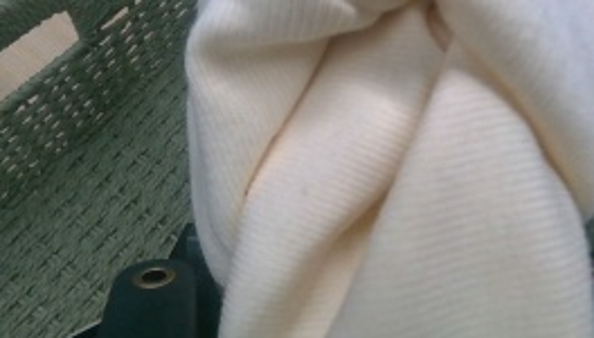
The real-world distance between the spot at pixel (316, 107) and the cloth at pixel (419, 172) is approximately 1.7 centimeters.
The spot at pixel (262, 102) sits 6.7 centimeters from the camera.
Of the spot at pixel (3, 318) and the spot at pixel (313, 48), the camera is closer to the spot at pixel (313, 48).
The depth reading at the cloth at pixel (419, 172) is 5.9 centimeters.
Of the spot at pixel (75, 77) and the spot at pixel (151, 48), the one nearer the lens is the spot at pixel (75, 77).
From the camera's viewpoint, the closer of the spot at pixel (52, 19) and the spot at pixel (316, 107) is the spot at pixel (316, 107).
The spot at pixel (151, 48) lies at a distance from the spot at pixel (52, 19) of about 9.6 centimeters.
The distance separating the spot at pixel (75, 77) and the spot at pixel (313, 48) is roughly 23.5 centimeters.
